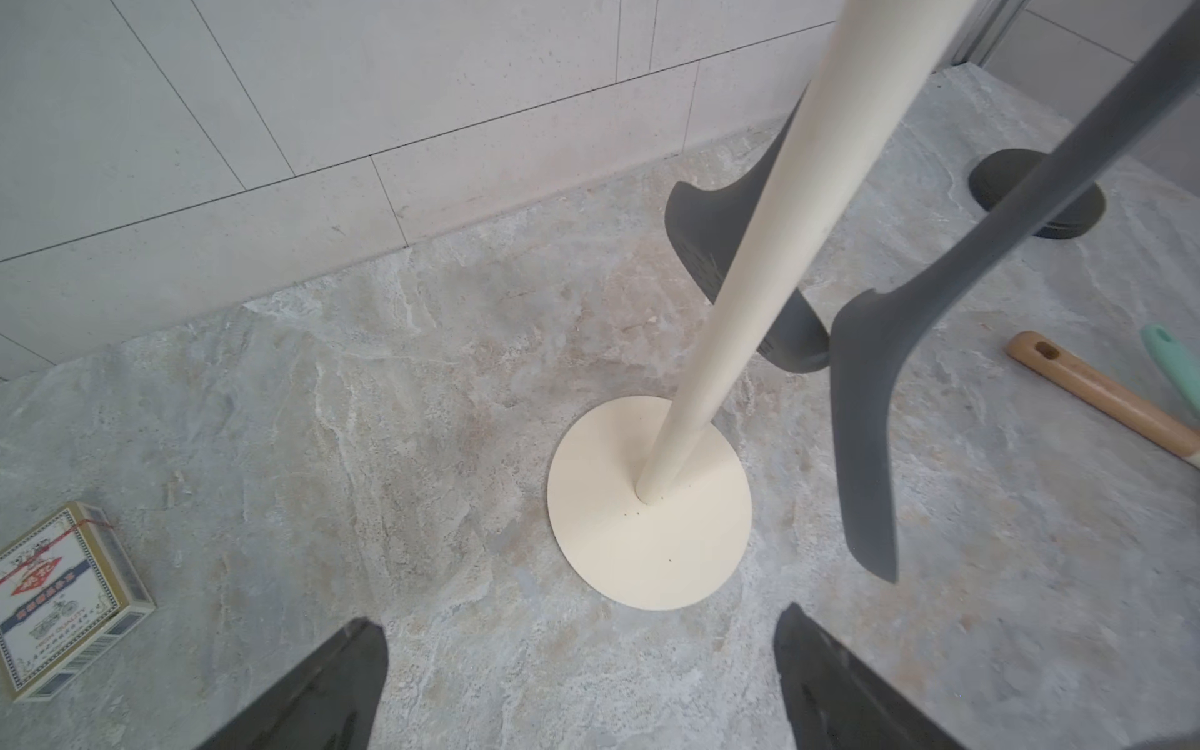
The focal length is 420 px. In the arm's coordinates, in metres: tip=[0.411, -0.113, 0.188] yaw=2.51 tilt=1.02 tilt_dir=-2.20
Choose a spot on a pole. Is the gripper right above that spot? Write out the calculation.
Pole: at (889, 40)
Spot straight below the gripper: (580, 652)
Offset right in the picture ~ 0.050 m
Offset up in the picture ~ 0.076 m
Picture right, in the arm's axes = (cos(yaw), sin(yaw)) = (cos(2.51), sin(2.51)) = (-0.807, 0.590)
Picture up, in the arm's axes = (-sin(yaw), cos(yaw)) = (-0.590, -0.807)
Move = offset right * picture right + offset up * picture up = 0.050 * (-0.807, 0.590) + 0.076 * (-0.590, -0.807) = (-0.085, -0.032) m
Target = tip + move = (0.411, -0.113) + (-0.085, -0.032) = (0.326, -0.145) m
Distance to move = sqrt((-0.085)**2 + (-0.032)**2) = 0.091 m
Lined up (within 0.02 m)? 0.091 >= 0.02, so no
